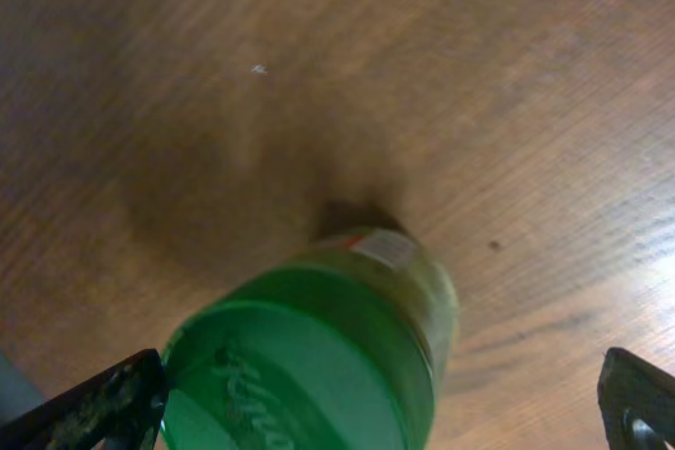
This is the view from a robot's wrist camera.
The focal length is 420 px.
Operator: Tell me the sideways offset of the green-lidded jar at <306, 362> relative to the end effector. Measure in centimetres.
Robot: Looks like 1.6cm left.
